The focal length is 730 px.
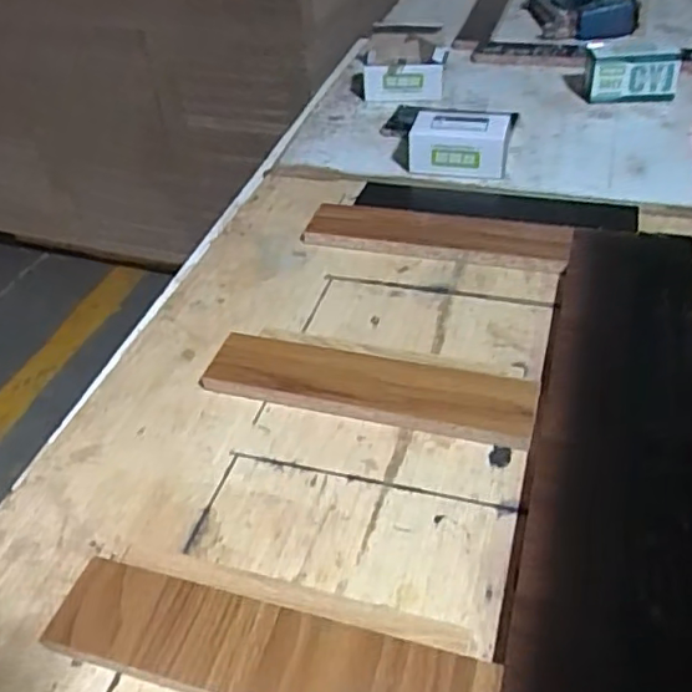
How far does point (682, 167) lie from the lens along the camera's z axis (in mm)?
849

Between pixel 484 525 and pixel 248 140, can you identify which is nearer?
pixel 484 525

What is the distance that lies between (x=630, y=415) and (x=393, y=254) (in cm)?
30.2

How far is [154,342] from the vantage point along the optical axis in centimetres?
67.7

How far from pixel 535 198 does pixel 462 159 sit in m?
0.101

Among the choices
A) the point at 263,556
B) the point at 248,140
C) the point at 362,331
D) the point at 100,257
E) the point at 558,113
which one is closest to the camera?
the point at 263,556

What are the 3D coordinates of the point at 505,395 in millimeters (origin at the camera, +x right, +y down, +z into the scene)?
(126, 39, 576)

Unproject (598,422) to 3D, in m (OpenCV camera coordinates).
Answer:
(0.189, 0.057, 0.548)

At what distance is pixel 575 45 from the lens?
3.854ft

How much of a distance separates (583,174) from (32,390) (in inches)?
63.89

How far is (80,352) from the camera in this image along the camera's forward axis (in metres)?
2.039

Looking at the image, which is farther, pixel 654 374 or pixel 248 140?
pixel 248 140

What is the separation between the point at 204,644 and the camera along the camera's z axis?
433 mm

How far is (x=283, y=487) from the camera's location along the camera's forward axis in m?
0.541

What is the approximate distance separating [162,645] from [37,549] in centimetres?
13.6

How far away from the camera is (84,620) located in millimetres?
454

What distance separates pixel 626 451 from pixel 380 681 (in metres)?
0.241

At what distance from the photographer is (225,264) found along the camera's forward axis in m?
0.773

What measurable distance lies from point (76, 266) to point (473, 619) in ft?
7.055

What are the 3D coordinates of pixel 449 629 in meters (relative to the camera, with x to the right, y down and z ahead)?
(0.062, 0.170, 0.437)

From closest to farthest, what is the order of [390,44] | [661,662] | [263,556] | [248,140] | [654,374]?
[661,662]
[263,556]
[654,374]
[390,44]
[248,140]

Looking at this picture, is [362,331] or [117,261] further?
[117,261]

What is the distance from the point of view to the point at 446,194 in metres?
0.821
